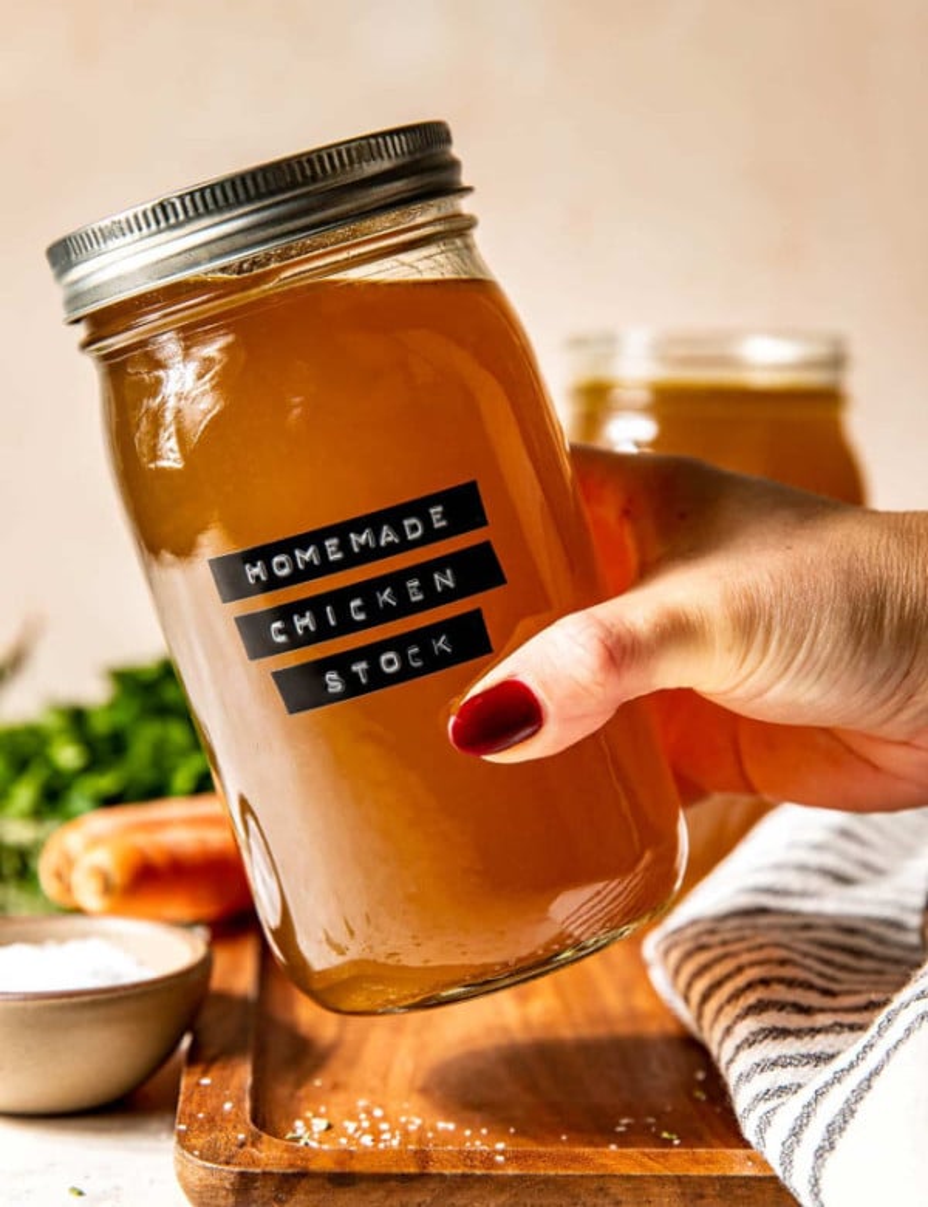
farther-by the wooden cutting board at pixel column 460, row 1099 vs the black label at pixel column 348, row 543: 7.8 centimetres
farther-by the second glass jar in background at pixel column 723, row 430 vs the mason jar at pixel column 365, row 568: 20.6 centimetres
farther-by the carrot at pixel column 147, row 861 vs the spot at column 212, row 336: 24.8 centimetres
